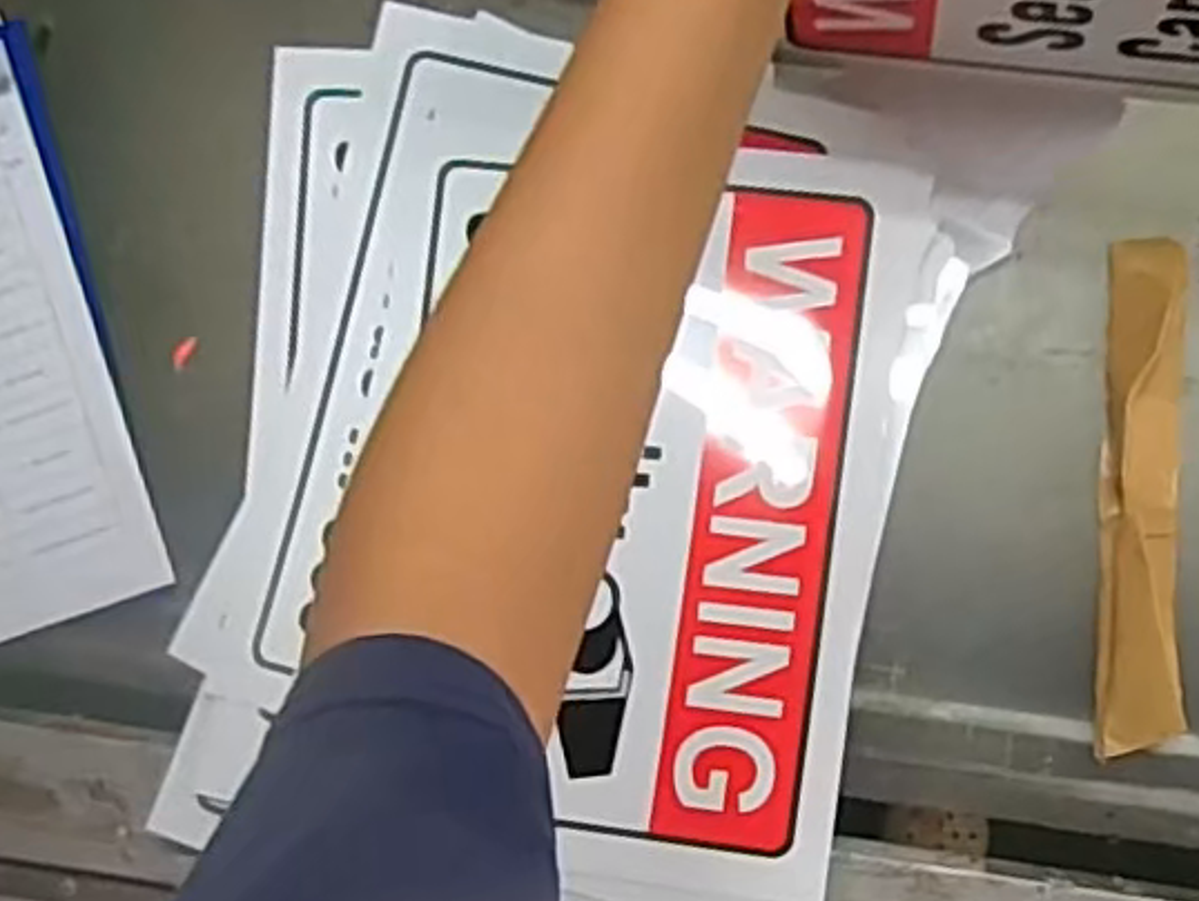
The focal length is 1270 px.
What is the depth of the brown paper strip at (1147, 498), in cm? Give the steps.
Edges: (1144, 239), (1140, 752)
Actual size ≈ 24.6 cm
Size in the image = √((1144 − 1140)² + (752 − 239)²) = 513 px
Depth = focal length × actual size ÷ size in the image = 1270 × 24.6 ÷ 513 = 60.9 cm
